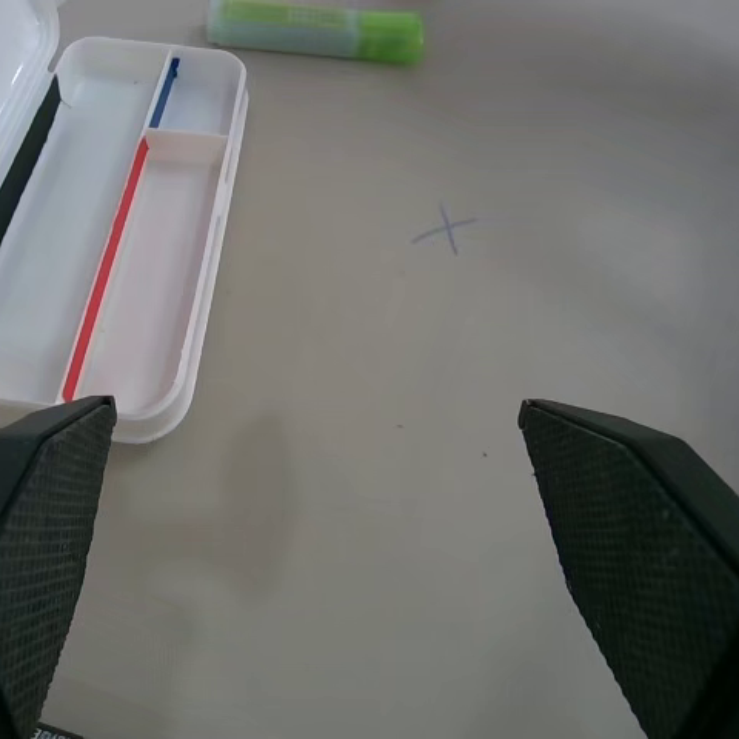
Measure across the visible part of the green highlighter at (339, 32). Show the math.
Physical span ≈ 10.1 cm
Opposite edges: (208, 23), (422, 39)
Apparent span = √((422 − 208)² + (39 − 23)²) = 215 px
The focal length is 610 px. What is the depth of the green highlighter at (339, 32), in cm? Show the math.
Distance = focal length × physical span ÷ apparent span = 610 × 10.1 ÷ 215 = 28.7 cm
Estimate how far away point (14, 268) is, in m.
0.213
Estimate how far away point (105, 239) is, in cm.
22.2
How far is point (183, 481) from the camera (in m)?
0.181
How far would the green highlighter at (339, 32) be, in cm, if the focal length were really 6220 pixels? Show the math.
Distance = focal length × physical span ÷ apparent span = 6220 × 10.1 ÷ 215 = 292.2 cm
